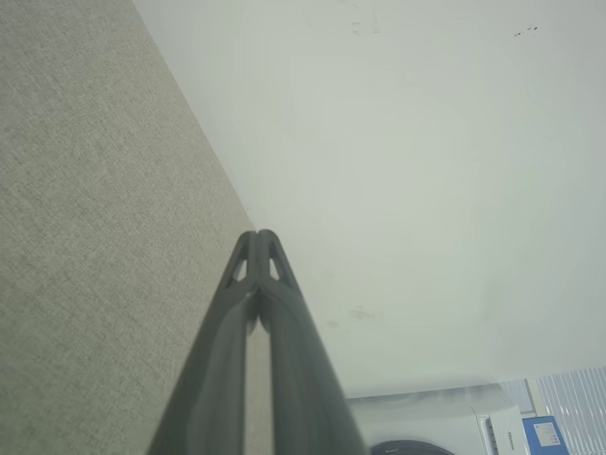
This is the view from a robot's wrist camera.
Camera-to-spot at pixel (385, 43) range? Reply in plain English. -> Estimated at 520 millimeters.
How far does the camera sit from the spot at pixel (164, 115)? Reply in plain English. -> Around 306 millimeters.
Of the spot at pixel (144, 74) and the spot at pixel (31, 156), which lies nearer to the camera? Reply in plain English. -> The nearer one is the spot at pixel (31, 156).
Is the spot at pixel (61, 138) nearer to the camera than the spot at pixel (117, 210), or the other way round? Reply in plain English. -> The spot at pixel (61, 138).
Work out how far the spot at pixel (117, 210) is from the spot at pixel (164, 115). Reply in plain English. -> About 146 millimeters, straight-line.
